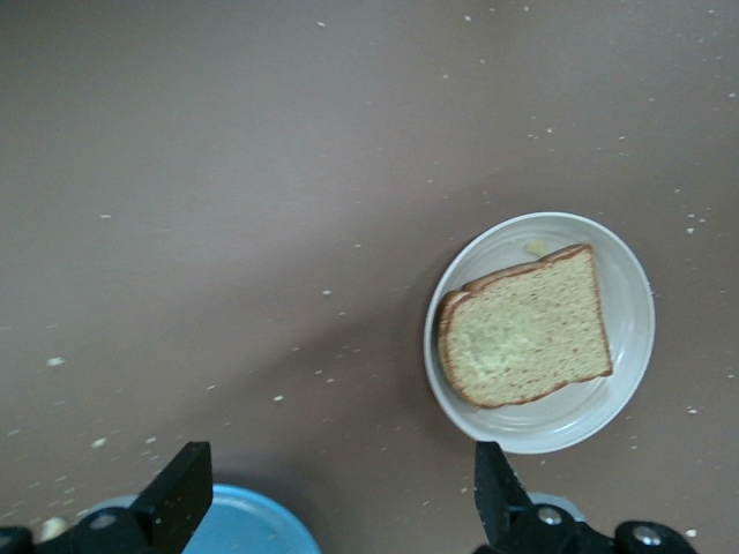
Input: Determine whether pixel x=110, y=89 or pixel x=662, y=30 is closer to the camera.
Options: pixel x=110, y=89 | pixel x=662, y=30
Output: pixel x=110, y=89
Input: Depth to pixel x=266, y=122, please.
Options: 13 inches | 20 inches
Output: 13 inches
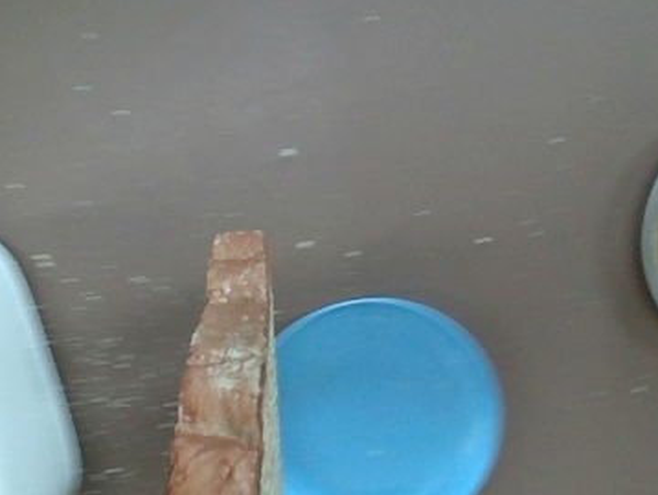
Input: Determine whether pixel x=21, y=324 or pixel x=473, y=486 is closer to the camera.
Options: pixel x=473, y=486 | pixel x=21, y=324
Output: pixel x=21, y=324
Input: Depth to pixel x=346, y=363, please.
Options: 42 inches | 21 inches | 82 inches | 11 inches
Output: 21 inches
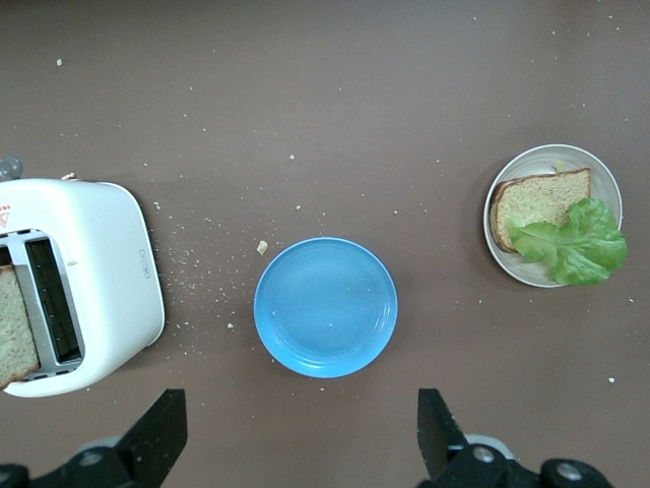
Input: Determine whether pixel x=477, y=463 or pixel x=370, y=229 is closer to the camera.
Options: pixel x=370, y=229 | pixel x=477, y=463
Output: pixel x=477, y=463
Input: Depth to pixel x=199, y=195, please.
Options: 39 inches | 21 inches
Output: 21 inches
